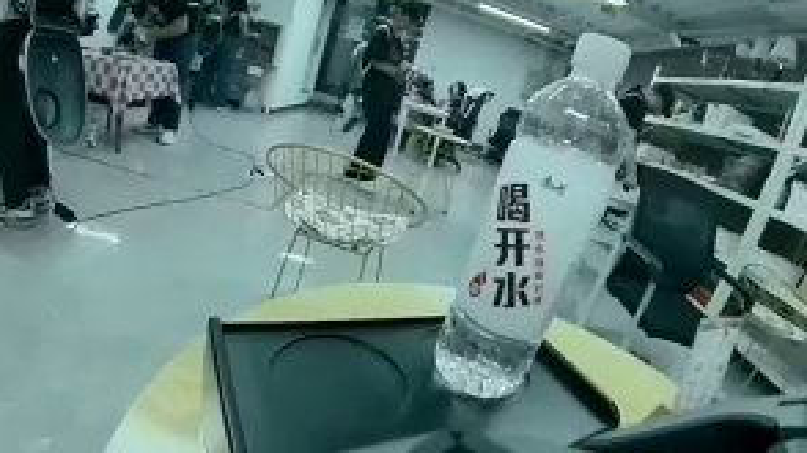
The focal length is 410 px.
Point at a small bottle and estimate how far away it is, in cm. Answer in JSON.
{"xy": [575, 138], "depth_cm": 20.8}
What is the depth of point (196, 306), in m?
1.506
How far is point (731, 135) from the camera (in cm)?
279.2
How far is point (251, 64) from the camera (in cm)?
471.7
